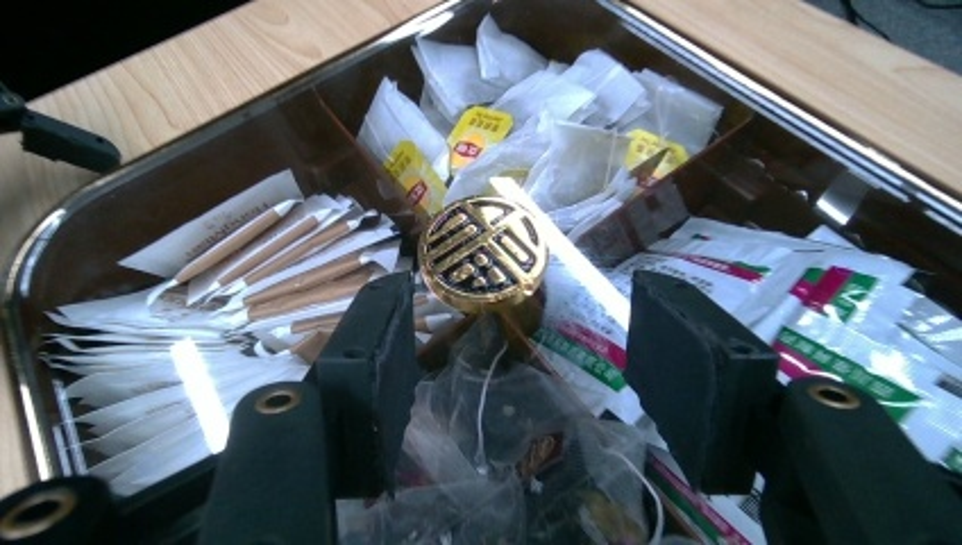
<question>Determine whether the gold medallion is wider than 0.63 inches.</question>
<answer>yes</answer>
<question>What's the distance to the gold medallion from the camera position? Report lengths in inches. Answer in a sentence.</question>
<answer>Its depth is about 5.2 inches.</answer>
